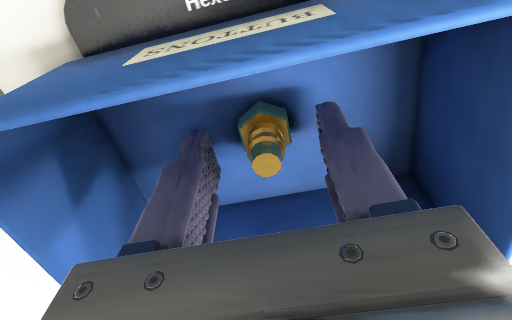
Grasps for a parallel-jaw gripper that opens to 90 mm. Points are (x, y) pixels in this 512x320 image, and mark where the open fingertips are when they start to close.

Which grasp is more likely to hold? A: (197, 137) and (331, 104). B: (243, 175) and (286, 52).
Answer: A

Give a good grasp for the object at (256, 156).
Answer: [[219, 130], [311, 128]]

